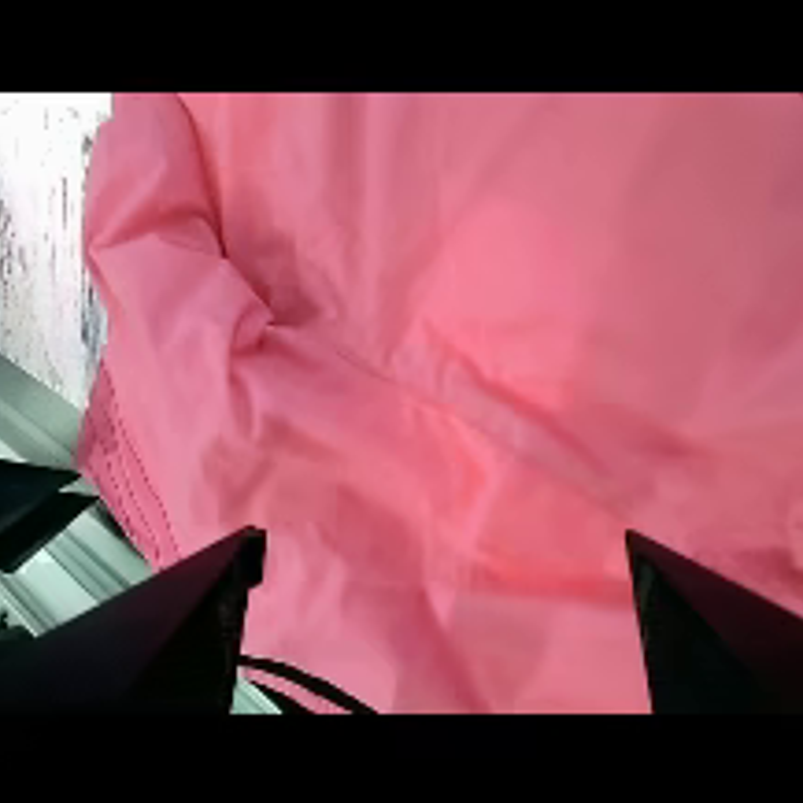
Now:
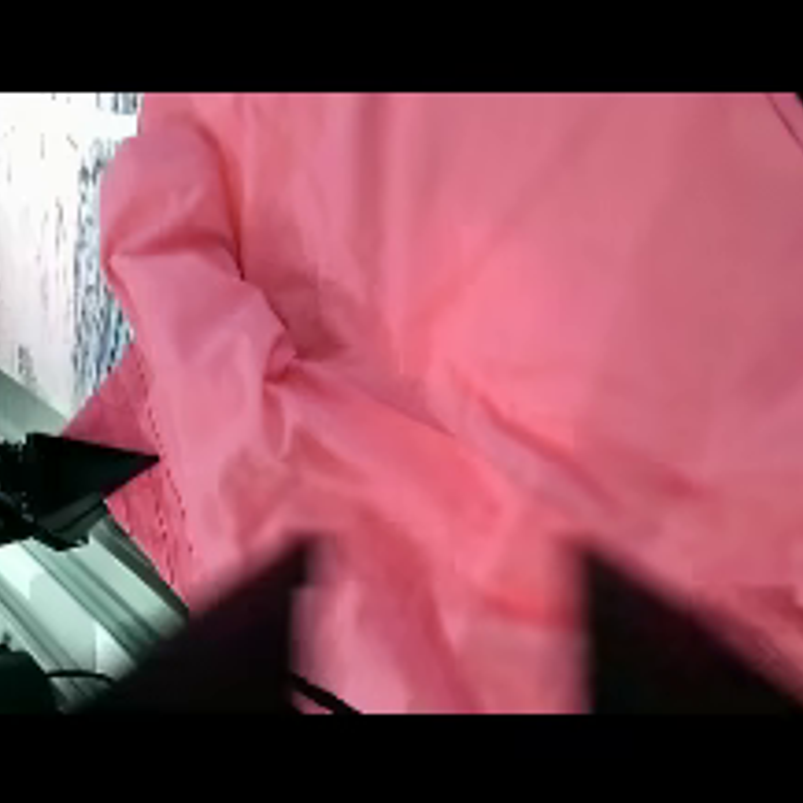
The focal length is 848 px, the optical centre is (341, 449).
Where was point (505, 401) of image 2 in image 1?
[488, 362]
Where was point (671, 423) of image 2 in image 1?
[661, 378]
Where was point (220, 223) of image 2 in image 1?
[196, 195]
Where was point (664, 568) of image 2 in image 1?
[656, 532]
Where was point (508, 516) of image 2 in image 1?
[494, 483]
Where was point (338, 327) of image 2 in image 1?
[316, 292]
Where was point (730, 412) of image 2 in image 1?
[723, 363]
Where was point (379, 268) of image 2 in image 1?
[356, 228]
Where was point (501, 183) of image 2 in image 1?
[478, 130]
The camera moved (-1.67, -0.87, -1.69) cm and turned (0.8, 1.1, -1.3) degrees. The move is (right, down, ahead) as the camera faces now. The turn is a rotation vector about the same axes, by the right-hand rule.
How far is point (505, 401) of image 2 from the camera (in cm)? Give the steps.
Same point in image 1: (488, 362)
Lens distortion: small
With the camera's turn undone = (488, 362) rotated by (-0.8, -1.1, 1.3) degrees = (473, 377)
Disparity in x = 473 - 505 = -32 px
Pixels from centre = 473 - 341 = 132 px
Depth = (focal length * move right - pixels from centre * move ahead) / disparity = (848 * (-1.67) - 132 * (-1.69)) / (-32) = (-1416.16 - (-223.08)) / (-32) = -1193.08 / (-32) = 37.3 cm
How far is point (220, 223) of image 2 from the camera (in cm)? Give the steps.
Same point in image 1: (196, 195)
Lens distortion: small
With the camera's turn undone = (196, 195) rotated by (-0.8, -1.1, 1.3) degrees = (185, 204)
Disparity in x = 185 - 220 = -35 px
Pixels from centre = 185 - 341 = -156 px
Depth = (focal length * move right - pixels from centre * move ahead) / disparity = (848 * (-1.67) - (-156) * (-1.69)) / (-35) = (-1416.16 - 263.64) / (-35) = -1679.8 / (-35) = 48.0 cm
